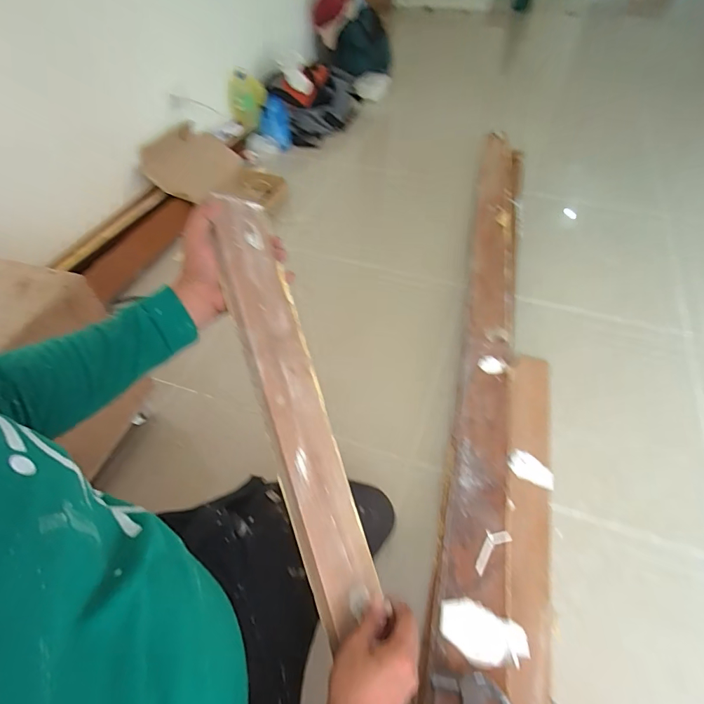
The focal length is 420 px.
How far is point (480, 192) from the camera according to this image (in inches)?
57.96

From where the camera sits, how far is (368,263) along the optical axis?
137.7cm

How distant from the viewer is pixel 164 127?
1.512 m

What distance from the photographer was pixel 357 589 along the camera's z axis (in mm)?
513

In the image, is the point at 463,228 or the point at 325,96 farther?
the point at 325,96

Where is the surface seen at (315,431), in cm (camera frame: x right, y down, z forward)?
(-4.6, 10.2, 53.5)

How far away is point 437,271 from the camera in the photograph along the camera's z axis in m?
1.339

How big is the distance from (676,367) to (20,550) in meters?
1.325

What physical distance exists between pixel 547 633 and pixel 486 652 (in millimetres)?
156

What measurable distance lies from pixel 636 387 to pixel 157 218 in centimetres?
148.8

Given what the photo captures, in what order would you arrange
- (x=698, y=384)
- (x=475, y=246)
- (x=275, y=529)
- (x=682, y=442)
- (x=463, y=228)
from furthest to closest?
(x=463, y=228)
(x=475, y=246)
(x=698, y=384)
(x=682, y=442)
(x=275, y=529)

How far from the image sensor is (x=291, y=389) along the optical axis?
20.61 inches

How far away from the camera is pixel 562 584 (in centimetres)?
74.6

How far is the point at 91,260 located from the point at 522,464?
4.260ft

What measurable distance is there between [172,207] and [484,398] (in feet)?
3.907

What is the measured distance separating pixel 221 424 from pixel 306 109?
5.422 ft

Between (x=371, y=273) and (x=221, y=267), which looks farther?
(x=371, y=273)

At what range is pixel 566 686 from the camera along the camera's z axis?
2.214 feet

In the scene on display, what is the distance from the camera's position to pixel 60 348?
17.14 inches

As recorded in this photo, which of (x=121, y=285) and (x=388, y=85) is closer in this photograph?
(x=121, y=285)

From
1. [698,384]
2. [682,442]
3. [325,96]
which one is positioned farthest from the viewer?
[325,96]

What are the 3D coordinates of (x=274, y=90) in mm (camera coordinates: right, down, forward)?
(-364, -1227, 1961)

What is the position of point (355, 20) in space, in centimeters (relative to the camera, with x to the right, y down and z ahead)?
(2.1, -179.8, 226.5)
